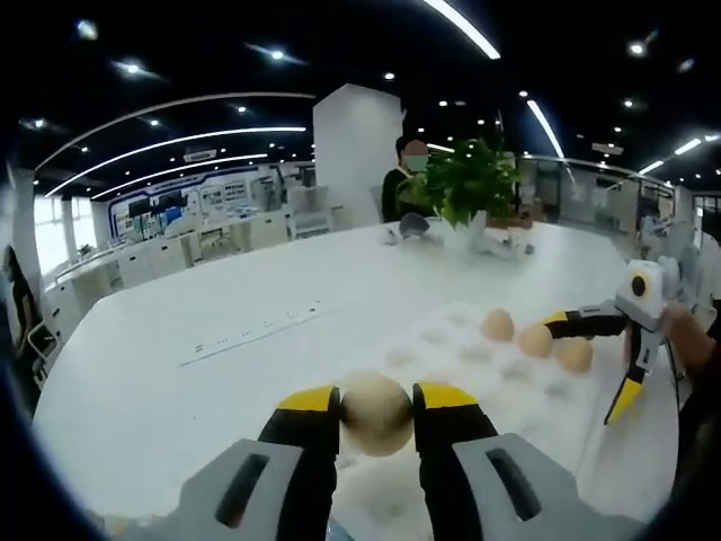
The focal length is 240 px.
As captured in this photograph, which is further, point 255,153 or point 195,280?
point 255,153

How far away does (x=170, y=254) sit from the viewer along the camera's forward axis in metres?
1.725

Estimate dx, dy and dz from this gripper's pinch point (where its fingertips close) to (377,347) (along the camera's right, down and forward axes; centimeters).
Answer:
(1.1, 2.7, 12.1)

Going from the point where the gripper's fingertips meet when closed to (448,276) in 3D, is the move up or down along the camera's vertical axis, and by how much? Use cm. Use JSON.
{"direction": "up", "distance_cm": 4.6}

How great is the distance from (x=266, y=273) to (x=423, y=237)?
581mm

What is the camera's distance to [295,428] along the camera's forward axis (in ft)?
0.220

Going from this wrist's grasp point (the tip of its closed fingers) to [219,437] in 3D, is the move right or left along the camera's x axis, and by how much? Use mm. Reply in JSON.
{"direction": "left", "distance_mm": 140}

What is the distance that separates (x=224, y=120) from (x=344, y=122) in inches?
97.44

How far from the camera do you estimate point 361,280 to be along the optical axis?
0.513 m

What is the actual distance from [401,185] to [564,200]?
5.892 m

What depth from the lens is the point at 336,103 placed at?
2867 mm

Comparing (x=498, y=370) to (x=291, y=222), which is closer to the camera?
(x=498, y=370)

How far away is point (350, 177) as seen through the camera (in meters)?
3.148

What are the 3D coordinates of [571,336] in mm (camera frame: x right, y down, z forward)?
(241, 74, 202)

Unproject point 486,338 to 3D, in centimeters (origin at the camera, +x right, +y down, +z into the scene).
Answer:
(13.0, 7.2, 23.9)

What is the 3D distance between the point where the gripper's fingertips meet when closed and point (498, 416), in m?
0.121

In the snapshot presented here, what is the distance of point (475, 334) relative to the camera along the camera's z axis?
0.249m

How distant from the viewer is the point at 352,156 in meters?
3.008

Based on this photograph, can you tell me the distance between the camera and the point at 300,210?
2778mm

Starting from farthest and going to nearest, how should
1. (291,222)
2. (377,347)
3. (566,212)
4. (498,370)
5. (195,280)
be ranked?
1. (566,212)
2. (291,222)
3. (195,280)
4. (377,347)
5. (498,370)

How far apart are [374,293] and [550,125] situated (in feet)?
17.554

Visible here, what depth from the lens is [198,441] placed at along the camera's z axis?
5.52 inches

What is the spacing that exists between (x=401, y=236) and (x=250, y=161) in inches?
220.18

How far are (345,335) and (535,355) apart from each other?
0.243 meters

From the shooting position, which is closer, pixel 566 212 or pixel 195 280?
pixel 195 280

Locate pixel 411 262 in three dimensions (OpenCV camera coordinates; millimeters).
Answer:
(108, -33, 615)

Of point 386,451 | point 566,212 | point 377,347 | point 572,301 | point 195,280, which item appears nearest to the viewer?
point 386,451
